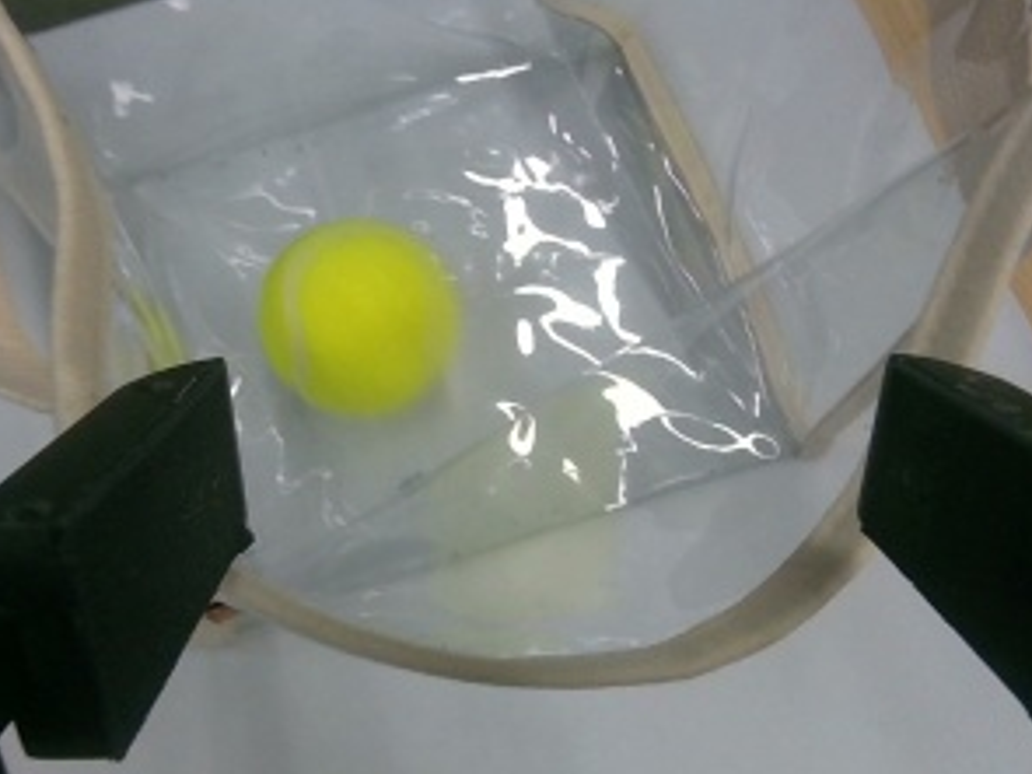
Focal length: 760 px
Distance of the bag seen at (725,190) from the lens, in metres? 0.321
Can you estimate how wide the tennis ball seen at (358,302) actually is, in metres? 0.076
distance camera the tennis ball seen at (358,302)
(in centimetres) 27.4
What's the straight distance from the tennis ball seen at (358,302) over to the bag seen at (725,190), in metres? 0.163
